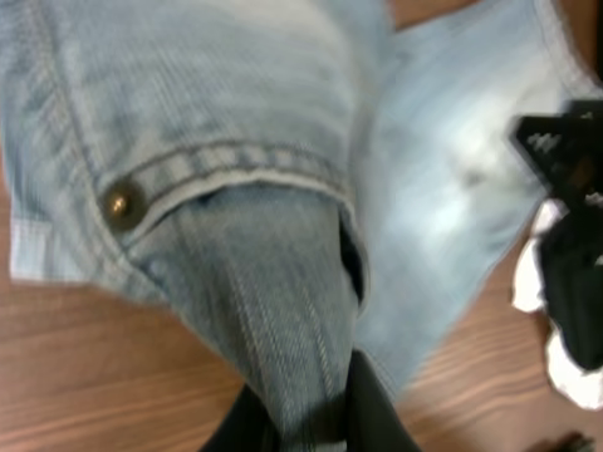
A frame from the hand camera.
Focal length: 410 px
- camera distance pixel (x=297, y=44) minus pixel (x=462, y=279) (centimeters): -10.3
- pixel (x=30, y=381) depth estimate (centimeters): 23.6
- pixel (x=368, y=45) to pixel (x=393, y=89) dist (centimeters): 4.4
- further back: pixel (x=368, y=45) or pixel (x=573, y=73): pixel (x=573, y=73)
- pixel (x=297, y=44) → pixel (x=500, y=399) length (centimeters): 41.7
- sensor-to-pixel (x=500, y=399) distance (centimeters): 43.7
